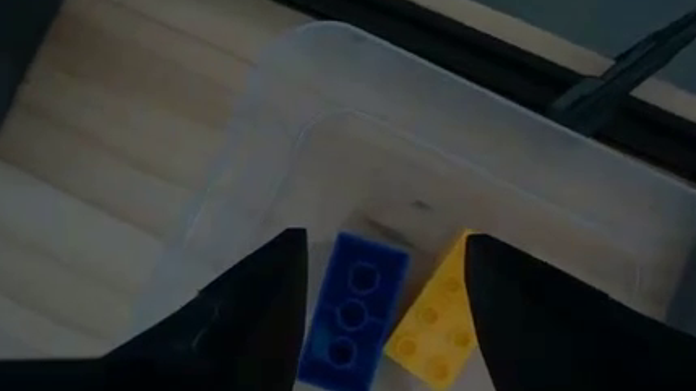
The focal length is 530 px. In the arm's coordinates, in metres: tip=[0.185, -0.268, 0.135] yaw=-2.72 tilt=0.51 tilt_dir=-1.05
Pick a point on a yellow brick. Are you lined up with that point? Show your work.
Yellow brick: pixel (432, 343)
Where the gripper would land: (382, 245)
Gap right in the picture ~ 0.021 m
Gap up in the picture ~ -0.041 m
Picture right, in the arm's axes = (cos(yaw), sin(yaw)) = (cos(-2.72), sin(-2.72)) = (-0.912, -0.409)
Picture up, in the arm's axes = (-sin(yaw), cos(yaw)) = (0.409, -0.912)
Move = gap right * picture right + gap up * picture up = 0.021 * (-0.912, -0.409) + (-0.041) * (0.409, -0.912) = (-0.036, 0.029) m
Goal = tip + move = (0.185, -0.268) + (-0.036, 0.029) = (0.149, -0.239) m
Length of the move = sqrt((-0.036)**2 + 0.029**2) = 0.046 m
Lined up (within 0.02 m)? 0.046 >= 0.02, so no
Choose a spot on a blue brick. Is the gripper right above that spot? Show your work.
Blue brick: pixel (364, 276)
Where the gripper would land: (382, 245)
Gap right in the picture ~ -0.007 m
Gap up in the picture ~ -0.013 m
Picture right, in the arm's axes = (cos(yaw), sin(yaw)) = (cos(-2.72), sin(-2.72)) = (-0.912, -0.409)
Picture up, in the arm's axes = (-sin(yaw), cos(yaw)) = (0.409, -0.912)
Move = gap right * picture right + gap up * picture up = -0.007 * (-0.912, -0.409) + (-0.013) * (0.409, -0.912) = (0.001, 0.015) m
Goal = tip + move = (0.185, -0.268) + (0.001, 0.015) = (0.186, -0.253) m
Length of the move = sqrt(0.001**2 + 0.015**2) = 0.015 m
Lined up (within 0.02 m)? 0.015 < 0.02, so yes
